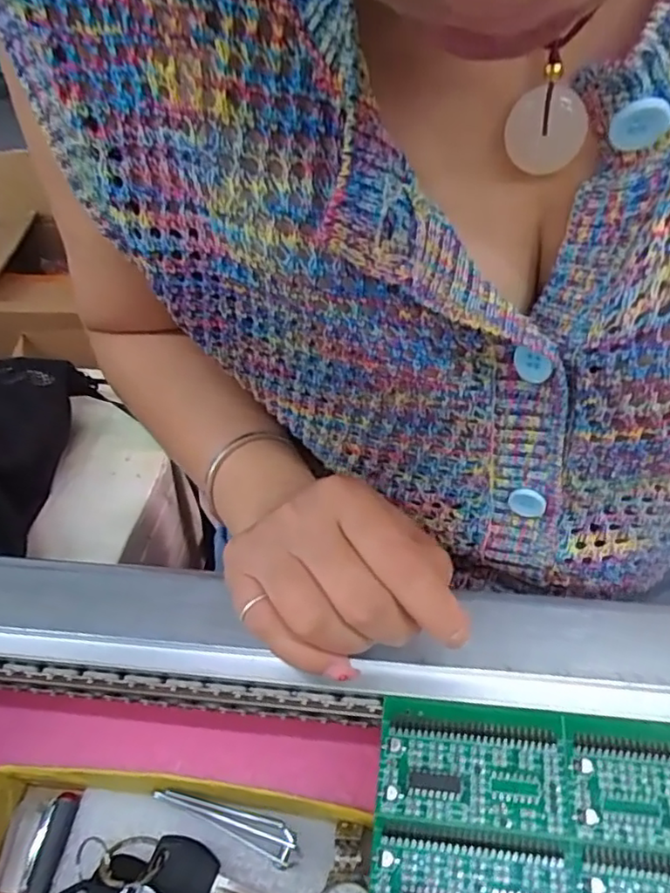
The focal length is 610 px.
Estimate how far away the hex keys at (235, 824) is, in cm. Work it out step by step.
Edges: (157, 790), (290, 866)
True span ≈ 7.4 cm
Span in pixels = sqrt((290 - 157)^2 + (866 - 790)^2) = 153 px
Distance from the camera = focal length * true span / span in pixels = 610 * 7.4 / 153 = 29.5 cm
